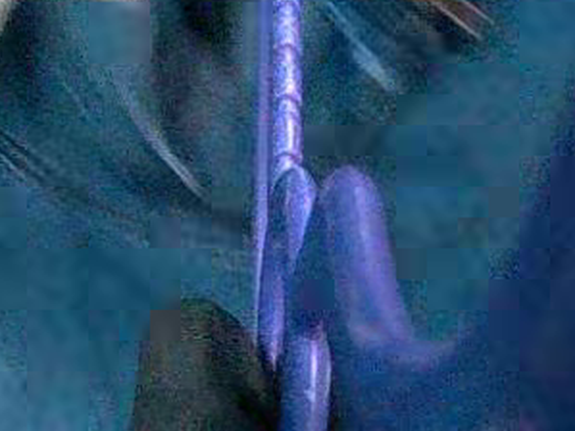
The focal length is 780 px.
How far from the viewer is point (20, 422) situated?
0.717 ft

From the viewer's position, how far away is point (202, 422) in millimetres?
68

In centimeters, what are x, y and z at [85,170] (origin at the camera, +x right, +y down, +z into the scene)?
(-7.3, -1.6, 27.5)

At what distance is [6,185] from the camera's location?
0.274 m

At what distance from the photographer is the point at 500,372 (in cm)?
6.2

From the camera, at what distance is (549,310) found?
0.058 m

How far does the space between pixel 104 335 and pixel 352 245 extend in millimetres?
182

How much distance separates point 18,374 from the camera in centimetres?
22.9

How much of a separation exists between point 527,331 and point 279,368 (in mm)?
28

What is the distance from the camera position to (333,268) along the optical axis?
0.235 ft

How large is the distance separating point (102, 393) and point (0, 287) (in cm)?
5.4

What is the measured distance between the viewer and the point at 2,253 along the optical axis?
257mm

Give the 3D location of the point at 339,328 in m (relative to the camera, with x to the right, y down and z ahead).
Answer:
(0.004, 0.010, 0.069)

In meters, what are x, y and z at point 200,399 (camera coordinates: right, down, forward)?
(-0.008, 0.017, 0.071)

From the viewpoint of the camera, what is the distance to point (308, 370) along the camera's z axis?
0.243 feet
